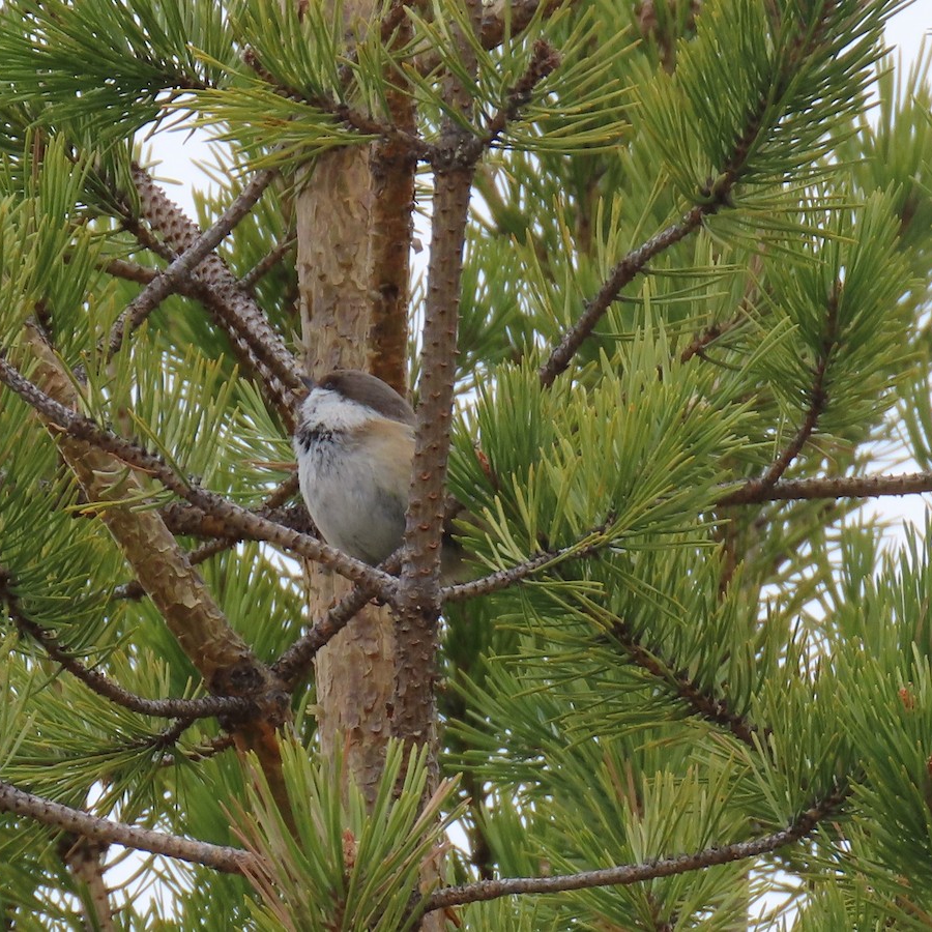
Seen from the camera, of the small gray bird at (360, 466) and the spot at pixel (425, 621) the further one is the small gray bird at (360, 466).
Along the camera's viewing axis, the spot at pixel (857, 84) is 593 millimeters out.
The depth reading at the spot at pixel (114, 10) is 638 millimeters.
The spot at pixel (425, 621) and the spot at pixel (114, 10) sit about 205 millimeters from each other.
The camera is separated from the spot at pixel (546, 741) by 697 millimeters.
